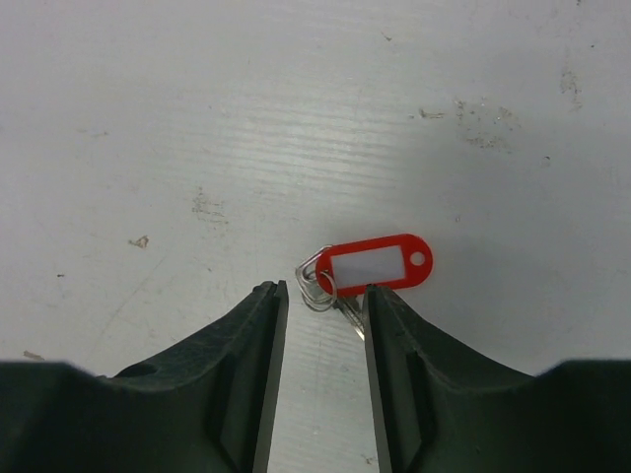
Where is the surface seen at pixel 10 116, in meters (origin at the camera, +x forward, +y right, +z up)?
(0.207, -0.145, 0.057)

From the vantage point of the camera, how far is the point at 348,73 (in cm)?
16.9

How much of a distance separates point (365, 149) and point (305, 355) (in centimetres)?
9.4

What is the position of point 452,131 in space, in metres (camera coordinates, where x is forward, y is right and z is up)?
(0.164, 0.053, 0.041)

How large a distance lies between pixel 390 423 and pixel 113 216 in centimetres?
16.5

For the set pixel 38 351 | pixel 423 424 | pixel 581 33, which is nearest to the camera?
pixel 423 424

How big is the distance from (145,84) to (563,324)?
7.95 inches

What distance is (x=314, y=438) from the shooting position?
19.7 centimetres

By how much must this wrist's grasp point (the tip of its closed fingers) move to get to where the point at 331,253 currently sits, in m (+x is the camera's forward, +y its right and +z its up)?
(0.031, 0.004, 0.011)

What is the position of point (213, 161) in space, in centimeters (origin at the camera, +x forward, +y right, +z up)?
(18.8, -4.4, 3.3)

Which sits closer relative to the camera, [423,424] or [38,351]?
[423,424]

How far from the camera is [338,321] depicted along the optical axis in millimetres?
186

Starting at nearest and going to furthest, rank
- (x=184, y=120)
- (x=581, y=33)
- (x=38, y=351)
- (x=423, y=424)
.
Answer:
(x=423, y=424)
(x=581, y=33)
(x=184, y=120)
(x=38, y=351)

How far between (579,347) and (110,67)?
0.23 m

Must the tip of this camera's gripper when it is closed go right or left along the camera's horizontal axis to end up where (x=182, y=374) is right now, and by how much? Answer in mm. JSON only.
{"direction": "left", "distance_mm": 24}

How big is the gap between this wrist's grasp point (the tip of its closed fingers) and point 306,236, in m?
0.04

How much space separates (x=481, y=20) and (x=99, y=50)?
162 millimetres

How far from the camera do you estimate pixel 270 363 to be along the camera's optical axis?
11.9 cm

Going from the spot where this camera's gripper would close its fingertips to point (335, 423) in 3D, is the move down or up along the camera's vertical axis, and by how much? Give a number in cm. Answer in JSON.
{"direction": "down", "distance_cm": 6.7}

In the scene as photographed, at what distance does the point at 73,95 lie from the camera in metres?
0.20

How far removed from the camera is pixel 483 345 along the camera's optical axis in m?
0.17

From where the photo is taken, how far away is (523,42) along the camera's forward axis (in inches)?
6.05

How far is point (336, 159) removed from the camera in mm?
176

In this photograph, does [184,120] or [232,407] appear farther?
[184,120]

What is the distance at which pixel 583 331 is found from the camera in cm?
16.4

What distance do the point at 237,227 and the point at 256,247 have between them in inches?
0.50

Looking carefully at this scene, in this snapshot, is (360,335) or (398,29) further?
(360,335)
